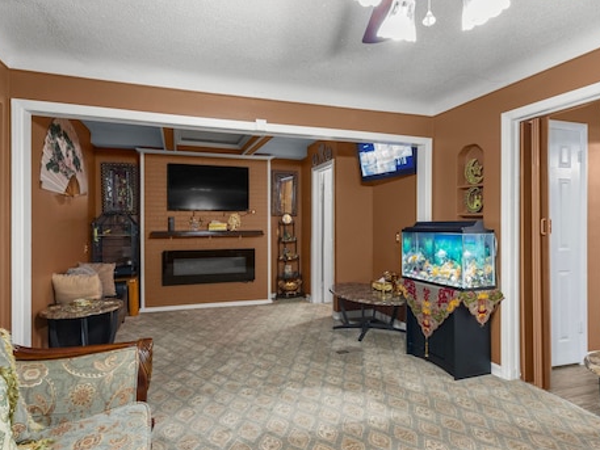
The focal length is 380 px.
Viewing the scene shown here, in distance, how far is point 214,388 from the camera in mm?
2900

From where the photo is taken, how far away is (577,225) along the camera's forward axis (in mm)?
3521

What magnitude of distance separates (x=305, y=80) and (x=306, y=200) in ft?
11.0

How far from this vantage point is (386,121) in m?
3.76

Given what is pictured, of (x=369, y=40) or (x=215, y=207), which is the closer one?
(x=369, y=40)

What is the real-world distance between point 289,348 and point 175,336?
141cm

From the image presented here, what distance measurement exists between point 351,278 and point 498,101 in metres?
2.84

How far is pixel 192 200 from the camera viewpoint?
5.87 meters

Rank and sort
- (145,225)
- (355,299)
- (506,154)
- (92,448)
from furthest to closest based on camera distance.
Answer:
1. (145,225)
2. (355,299)
3. (506,154)
4. (92,448)

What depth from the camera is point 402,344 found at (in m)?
3.96

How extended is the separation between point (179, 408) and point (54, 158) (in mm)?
2568

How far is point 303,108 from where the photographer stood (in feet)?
11.4

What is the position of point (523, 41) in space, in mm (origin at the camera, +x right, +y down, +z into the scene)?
(1496, -1232, 2520)

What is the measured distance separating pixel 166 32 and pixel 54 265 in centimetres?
254

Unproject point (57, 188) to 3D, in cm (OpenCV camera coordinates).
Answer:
(-234, -35, 362)

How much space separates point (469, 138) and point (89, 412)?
3443mm

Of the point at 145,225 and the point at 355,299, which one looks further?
the point at 145,225

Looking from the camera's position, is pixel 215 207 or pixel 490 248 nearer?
pixel 490 248

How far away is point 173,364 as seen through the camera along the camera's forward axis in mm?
3440

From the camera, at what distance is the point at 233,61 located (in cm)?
283

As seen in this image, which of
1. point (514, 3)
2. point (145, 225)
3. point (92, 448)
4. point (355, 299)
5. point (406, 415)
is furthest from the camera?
point (145, 225)

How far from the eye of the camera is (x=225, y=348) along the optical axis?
3.89m

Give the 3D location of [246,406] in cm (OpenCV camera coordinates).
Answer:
(-38, 127, 263)
